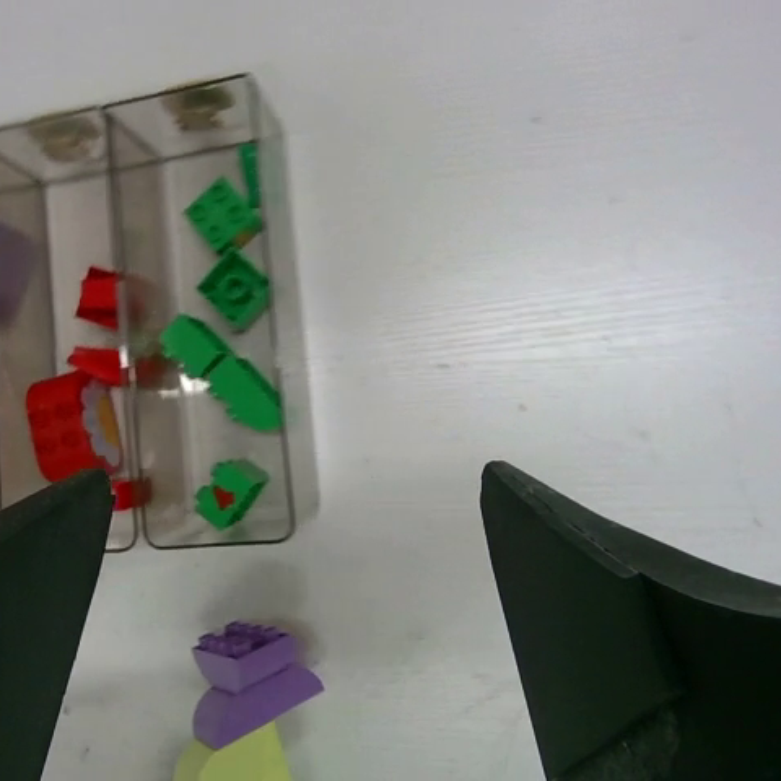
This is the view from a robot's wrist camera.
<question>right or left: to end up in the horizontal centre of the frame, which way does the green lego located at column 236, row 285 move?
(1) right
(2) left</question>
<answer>(1) right</answer>
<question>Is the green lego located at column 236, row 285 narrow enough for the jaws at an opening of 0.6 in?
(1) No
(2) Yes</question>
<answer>(1) No</answer>
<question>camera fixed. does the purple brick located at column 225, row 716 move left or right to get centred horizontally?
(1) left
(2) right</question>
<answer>(2) right</answer>
